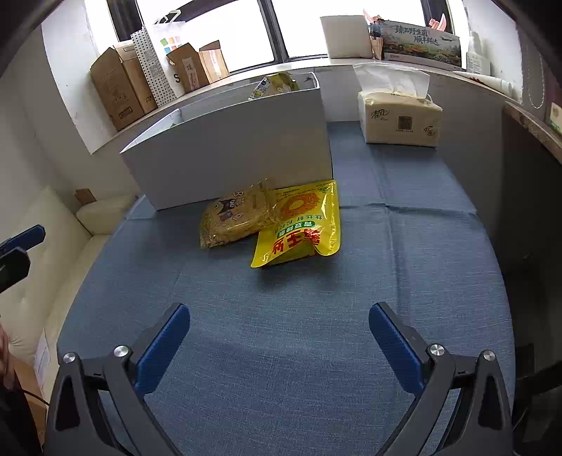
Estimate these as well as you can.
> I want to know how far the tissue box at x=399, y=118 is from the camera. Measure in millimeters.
About 252 mm
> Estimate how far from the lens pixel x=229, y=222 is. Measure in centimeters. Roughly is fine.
About 22 cm
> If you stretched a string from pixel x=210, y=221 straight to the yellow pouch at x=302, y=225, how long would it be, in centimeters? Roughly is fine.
About 11 cm
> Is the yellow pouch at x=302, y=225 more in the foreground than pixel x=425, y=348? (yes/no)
No
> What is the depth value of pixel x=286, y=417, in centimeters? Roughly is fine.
About 11 cm
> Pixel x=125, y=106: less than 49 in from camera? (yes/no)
Yes
